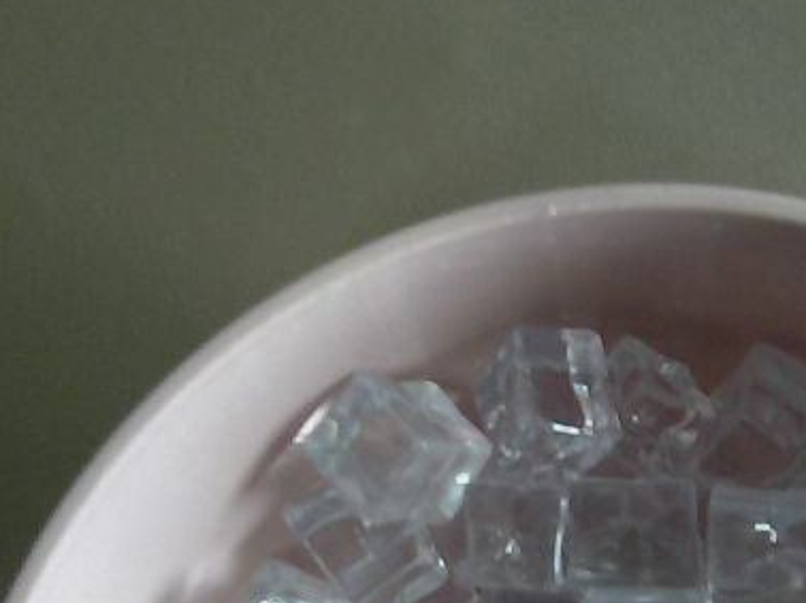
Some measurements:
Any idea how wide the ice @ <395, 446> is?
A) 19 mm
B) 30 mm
B
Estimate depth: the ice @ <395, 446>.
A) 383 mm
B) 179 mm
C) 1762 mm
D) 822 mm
B
